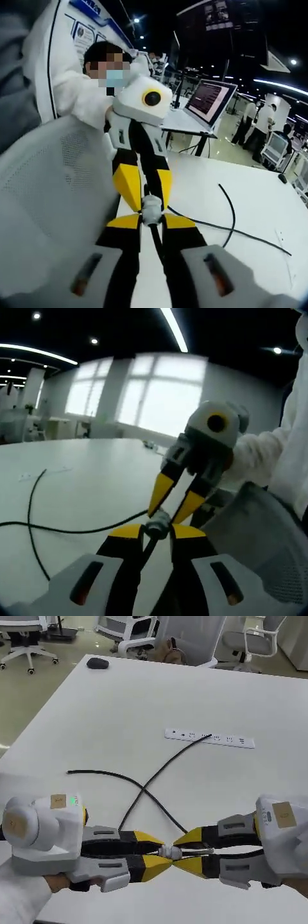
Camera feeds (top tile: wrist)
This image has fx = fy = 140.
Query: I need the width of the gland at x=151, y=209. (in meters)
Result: Close to 0.019 m.
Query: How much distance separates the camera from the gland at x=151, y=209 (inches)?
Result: The gland at x=151, y=209 sits about 4.6 in away.
